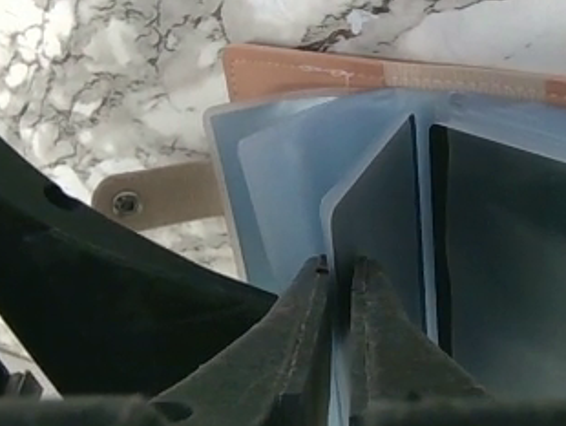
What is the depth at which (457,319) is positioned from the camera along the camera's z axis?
186mm

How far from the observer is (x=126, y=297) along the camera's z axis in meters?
0.176

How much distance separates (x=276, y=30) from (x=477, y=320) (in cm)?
10.0

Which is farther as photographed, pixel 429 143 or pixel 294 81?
pixel 294 81

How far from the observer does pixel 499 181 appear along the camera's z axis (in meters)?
0.153

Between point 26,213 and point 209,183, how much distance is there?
10.1 centimetres

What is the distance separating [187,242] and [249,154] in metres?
0.101

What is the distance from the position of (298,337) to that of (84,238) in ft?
0.281

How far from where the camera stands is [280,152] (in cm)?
19.0

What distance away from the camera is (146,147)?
279 millimetres

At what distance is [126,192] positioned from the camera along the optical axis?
9.93 inches

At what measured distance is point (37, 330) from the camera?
18.2cm

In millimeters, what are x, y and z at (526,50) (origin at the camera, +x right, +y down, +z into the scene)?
(56, -37, 157)

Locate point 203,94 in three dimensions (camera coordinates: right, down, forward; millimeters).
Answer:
(-26, -40, 243)

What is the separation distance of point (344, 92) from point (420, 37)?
0.029 m

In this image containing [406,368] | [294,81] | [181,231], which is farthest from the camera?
[181,231]

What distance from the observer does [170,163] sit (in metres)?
0.273

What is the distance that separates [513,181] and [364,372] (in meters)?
0.078

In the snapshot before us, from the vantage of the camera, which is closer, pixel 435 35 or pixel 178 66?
pixel 435 35

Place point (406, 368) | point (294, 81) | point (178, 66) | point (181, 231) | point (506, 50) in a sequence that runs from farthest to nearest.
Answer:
point (181, 231)
point (178, 66)
point (294, 81)
point (506, 50)
point (406, 368)

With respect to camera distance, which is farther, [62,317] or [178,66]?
[178,66]

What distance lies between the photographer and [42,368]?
0.619 ft

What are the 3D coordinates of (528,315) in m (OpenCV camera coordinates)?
(0.058, 0.024, 0.164)
